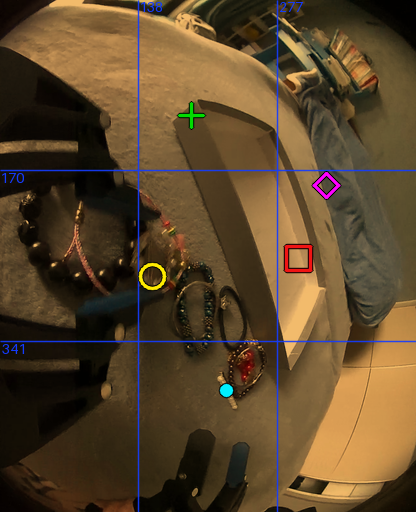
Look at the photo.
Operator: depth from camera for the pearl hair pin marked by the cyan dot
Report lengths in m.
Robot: The pearl hair pin marked by the cyan dot sits about 0.158 m away.
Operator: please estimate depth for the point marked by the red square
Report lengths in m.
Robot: That's 0.303 m.
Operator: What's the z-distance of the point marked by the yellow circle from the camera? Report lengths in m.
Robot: Maybe 0.125 m.
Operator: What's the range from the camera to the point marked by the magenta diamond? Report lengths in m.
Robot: It's roughly 0.752 m from the lens.
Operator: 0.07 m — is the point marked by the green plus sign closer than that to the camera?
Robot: no
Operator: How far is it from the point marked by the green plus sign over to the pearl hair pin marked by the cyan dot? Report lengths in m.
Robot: approx 0.254 m
